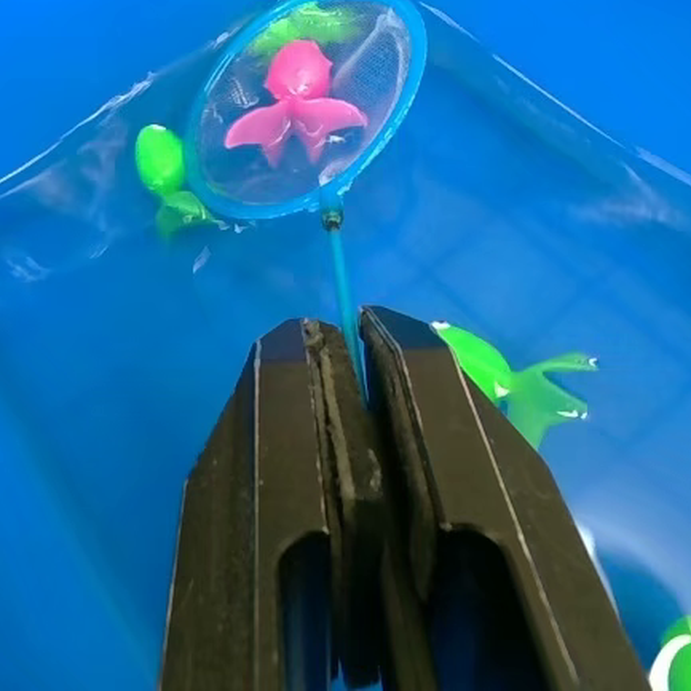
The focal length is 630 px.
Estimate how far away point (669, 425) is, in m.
0.14
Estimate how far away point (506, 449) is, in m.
0.06
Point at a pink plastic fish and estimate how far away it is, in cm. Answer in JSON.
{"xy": [302, 109], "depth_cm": 16.2}
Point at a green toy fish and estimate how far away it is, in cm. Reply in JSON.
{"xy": [540, 404], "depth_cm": 14.8}
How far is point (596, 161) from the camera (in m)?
0.18
